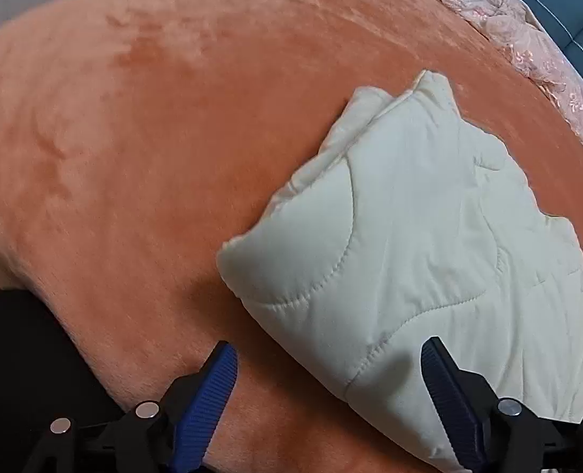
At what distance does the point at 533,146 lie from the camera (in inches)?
19.01

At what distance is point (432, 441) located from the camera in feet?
0.402

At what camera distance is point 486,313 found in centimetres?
13.9

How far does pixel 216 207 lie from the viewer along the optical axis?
167 mm

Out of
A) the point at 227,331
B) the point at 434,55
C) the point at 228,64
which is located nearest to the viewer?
the point at 227,331

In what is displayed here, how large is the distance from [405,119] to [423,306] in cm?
10.0

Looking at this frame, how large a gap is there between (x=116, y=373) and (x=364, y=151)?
14.2cm

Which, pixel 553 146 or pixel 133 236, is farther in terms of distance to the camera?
pixel 553 146

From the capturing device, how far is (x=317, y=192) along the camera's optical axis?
0.407 ft

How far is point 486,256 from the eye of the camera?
15.4cm

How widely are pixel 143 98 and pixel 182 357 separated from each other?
0.156 meters

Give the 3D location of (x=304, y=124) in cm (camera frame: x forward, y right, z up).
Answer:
(22.8, 0.8, 8.1)

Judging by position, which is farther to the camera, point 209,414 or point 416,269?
point 416,269

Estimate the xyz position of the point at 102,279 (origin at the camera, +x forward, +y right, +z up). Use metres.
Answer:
(0.127, -0.084, -0.017)

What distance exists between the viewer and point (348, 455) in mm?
133

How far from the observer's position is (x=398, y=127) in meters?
0.157

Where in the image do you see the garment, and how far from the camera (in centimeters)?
(434, 250), 14.0 centimeters

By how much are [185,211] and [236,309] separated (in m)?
0.055
